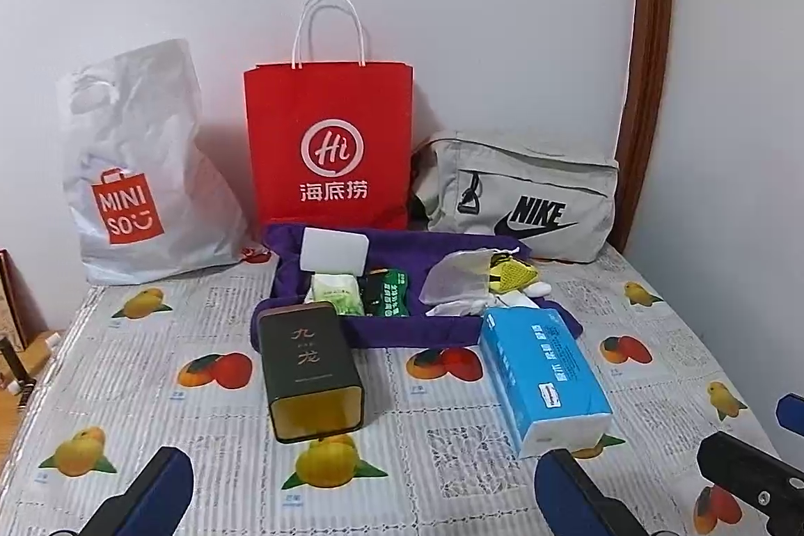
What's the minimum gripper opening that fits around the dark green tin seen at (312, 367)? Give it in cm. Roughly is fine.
About 8 centimetres, judging by the image.
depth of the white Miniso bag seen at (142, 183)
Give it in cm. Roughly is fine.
The depth is 45 centimetres.
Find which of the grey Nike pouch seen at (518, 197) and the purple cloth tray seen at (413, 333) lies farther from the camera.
That's the grey Nike pouch.
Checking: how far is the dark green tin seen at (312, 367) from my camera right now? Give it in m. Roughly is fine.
Looks like 0.36 metres.
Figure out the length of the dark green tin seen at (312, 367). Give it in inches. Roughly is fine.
I'd put the dark green tin seen at (312, 367) at 5 inches.
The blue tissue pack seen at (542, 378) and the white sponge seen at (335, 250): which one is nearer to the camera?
That's the blue tissue pack.
